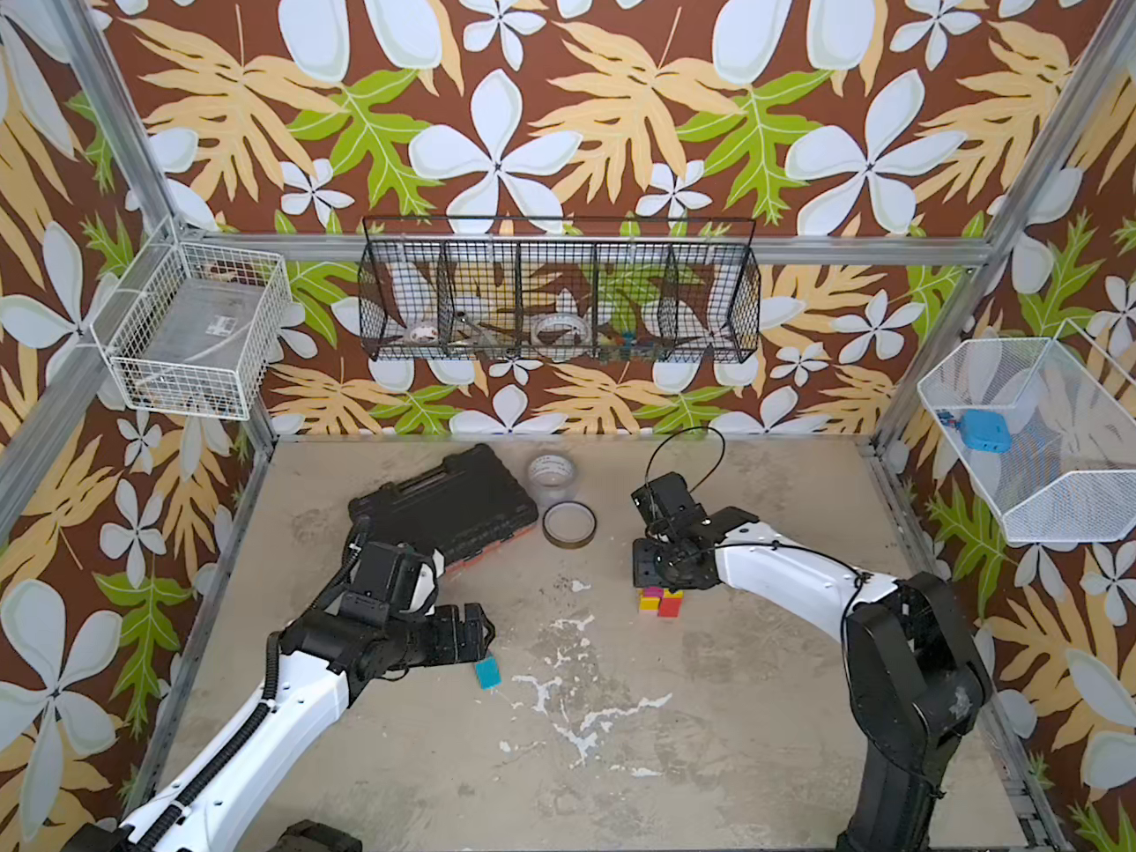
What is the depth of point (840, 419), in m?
1.244
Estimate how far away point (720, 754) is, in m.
0.866
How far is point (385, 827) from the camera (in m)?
0.808
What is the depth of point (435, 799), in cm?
82.9
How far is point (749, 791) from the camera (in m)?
0.836
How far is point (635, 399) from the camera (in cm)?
119.4
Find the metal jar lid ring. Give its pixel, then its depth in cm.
(564, 519), 110.5 cm
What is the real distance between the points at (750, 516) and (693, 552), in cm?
7.3
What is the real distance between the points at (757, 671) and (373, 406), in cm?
81.2
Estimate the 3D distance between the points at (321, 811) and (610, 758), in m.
0.378
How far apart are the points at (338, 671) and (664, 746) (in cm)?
50.3
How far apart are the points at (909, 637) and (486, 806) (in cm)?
54.3
